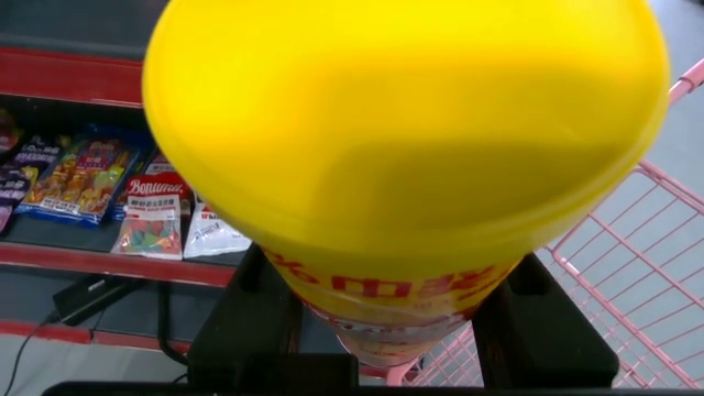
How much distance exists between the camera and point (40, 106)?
78.5 centimetres

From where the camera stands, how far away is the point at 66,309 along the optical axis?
0.956m

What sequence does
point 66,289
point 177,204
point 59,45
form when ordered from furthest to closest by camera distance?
point 66,289, point 177,204, point 59,45

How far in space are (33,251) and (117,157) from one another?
8.71 inches

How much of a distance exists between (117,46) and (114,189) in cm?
48.7

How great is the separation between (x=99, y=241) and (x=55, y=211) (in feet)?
0.329

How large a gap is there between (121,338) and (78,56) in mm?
929

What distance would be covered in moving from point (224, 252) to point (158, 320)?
1.626ft

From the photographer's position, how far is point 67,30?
1.045 ft

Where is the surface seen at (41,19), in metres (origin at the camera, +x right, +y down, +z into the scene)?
(-0.281, -0.164, 0.330)

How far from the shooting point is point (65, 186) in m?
0.698

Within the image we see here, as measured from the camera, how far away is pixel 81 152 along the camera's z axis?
0.744 metres

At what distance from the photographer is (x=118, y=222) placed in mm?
684

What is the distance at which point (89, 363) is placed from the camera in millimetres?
993

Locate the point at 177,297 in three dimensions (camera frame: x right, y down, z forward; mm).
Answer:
(-490, 278, 1025)

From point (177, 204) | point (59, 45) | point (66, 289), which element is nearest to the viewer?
point (59, 45)

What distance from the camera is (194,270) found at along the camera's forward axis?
2.153 ft

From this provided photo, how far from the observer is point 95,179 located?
709 mm

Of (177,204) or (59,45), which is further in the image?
(177,204)

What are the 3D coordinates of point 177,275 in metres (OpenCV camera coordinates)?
(-0.319, 0.141, 0.667)

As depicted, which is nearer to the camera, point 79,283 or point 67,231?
point 67,231

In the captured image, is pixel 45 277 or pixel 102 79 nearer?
pixel 102 79

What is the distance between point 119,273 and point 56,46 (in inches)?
19.46
